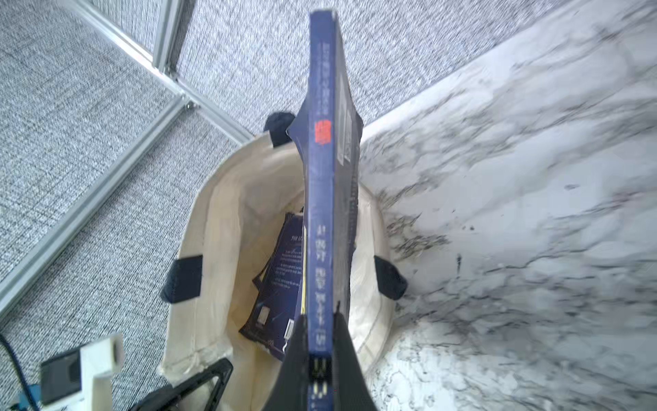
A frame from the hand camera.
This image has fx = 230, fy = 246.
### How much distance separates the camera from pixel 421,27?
40cm.

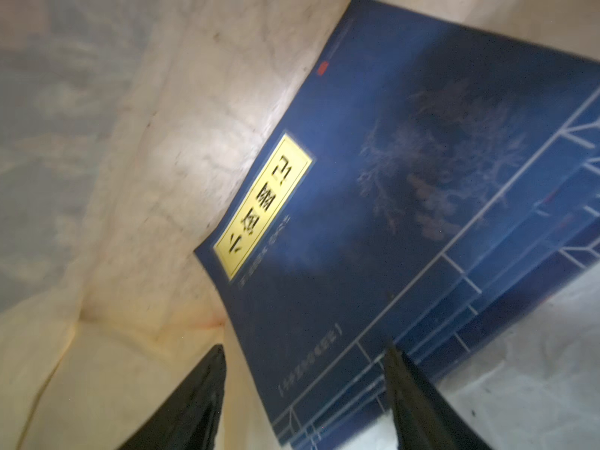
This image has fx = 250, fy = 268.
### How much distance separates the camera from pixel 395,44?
11cm.

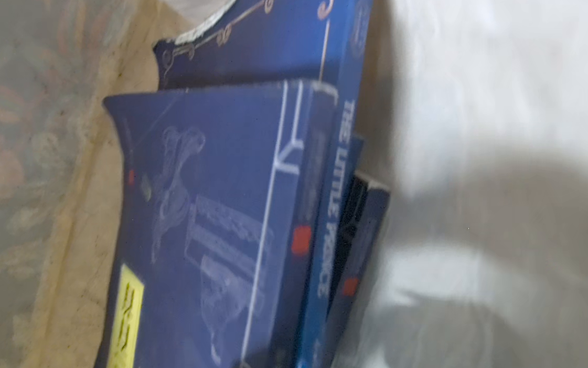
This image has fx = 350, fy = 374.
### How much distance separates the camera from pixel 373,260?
13cm.

